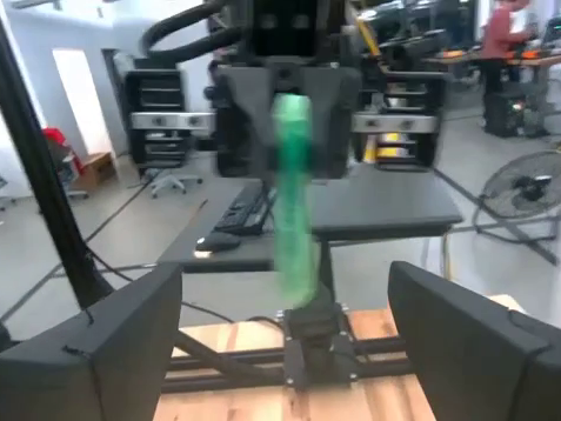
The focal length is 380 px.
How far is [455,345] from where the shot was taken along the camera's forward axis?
80 millimetres

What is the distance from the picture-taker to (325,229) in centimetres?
92.1

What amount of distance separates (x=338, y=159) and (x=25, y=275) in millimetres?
3658

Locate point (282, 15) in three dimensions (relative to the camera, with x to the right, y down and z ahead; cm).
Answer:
(0.1, -11.3, 22.2)

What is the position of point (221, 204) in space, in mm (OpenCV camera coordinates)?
(-209, -22, 1328)

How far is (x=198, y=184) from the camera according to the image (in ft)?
16.19

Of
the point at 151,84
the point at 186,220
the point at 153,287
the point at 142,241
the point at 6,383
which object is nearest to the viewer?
the point at 6,383

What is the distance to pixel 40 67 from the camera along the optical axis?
5.13 metres

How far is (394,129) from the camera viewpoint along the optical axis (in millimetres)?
231

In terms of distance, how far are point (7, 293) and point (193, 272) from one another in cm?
266.2

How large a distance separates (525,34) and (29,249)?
19.048ft

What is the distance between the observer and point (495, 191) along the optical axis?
276.6cm

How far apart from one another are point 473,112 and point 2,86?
20.791ft

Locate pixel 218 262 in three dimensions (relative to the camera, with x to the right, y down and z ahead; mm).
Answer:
(-168, 140, 1006)

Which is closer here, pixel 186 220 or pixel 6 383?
pixel 6 383

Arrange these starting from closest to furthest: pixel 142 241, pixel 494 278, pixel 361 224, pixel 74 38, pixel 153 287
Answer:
pixel 153 287
pixel 361 224
pixel 494 278
pixel 142 241
pixel 74 38

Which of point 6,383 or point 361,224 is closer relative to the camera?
point 6,383

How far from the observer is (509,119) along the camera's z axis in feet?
15.41

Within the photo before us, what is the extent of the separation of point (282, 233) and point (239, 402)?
59.7cm

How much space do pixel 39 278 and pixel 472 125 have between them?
5605mm

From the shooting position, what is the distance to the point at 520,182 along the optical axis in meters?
2.69

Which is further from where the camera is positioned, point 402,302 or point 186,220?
point 186,220

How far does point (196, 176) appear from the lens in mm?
5143
